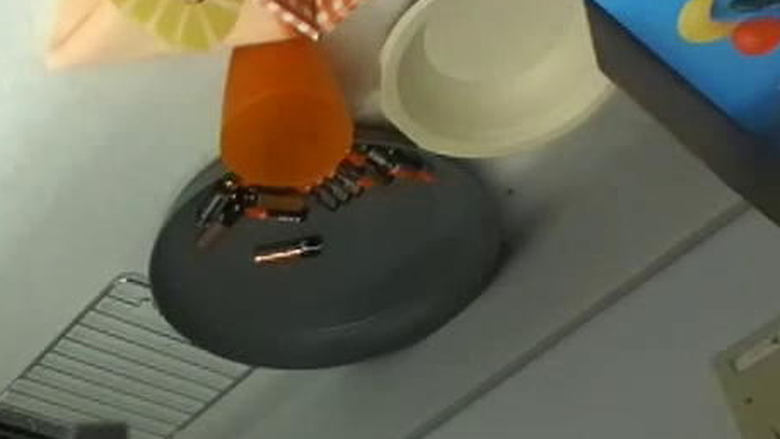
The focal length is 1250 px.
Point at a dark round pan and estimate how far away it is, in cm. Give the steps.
Location: (340, 306)
Opposite edges: (153, 290), (499, 217)
Size in pixels = √((499 − 153)² + (290 − 217)²) = 354 px
True size ≈ 25.8 cm
Depth = focal length × true size / size in pixels = 1250 × 25.8 / 354 = 91.1 cm
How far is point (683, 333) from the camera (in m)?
0.80
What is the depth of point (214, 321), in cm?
95.5
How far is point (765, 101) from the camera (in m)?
0.61
